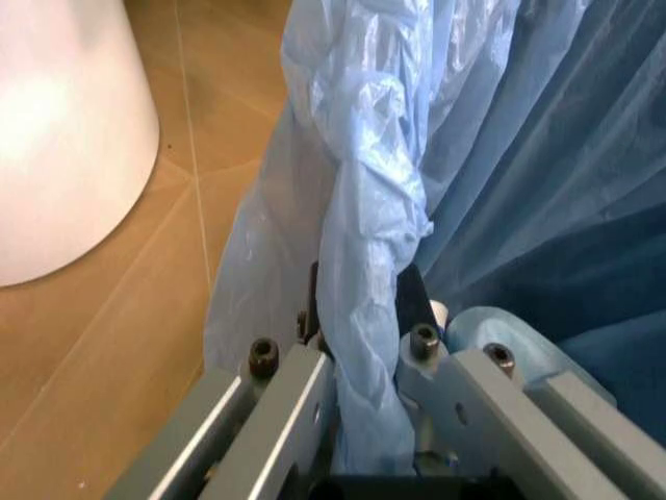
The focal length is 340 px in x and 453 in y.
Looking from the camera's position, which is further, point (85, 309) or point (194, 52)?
point (194, 52)

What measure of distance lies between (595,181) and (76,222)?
0.503 m

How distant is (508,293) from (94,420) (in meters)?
0.432

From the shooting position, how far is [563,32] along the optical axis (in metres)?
0.151

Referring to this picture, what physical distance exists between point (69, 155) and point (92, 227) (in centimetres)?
8.9

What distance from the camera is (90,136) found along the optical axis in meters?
0.370

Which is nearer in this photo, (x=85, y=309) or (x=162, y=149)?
(x=85, y=309)

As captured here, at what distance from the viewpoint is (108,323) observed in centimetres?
41.6

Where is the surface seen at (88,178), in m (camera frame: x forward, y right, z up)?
(0.391, -0.282, 0.064)

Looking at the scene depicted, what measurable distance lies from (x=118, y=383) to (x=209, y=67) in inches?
16.73

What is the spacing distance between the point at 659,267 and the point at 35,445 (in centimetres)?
54.7

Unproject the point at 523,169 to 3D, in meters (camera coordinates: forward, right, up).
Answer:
(0.196, 0.113, 0.036)

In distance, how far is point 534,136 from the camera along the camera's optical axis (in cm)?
18.5

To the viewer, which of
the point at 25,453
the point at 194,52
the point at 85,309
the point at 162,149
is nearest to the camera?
the point at 25,453

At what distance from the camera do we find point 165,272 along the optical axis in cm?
44.9

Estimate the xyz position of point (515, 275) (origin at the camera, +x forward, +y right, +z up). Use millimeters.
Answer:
(232, 128, -12)

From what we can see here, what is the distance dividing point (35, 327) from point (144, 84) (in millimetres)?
272

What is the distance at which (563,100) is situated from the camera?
172mm

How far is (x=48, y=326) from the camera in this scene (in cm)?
40.8

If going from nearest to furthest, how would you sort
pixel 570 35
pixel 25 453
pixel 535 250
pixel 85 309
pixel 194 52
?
pixel 570 35 → pixel 535 250 → pixel 25 453 → pixel 85 309 → pixel 194 52

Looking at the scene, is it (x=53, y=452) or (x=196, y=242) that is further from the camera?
(x=196, y=242)

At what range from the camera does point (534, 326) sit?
242mm

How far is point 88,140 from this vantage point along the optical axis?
371 millimetres
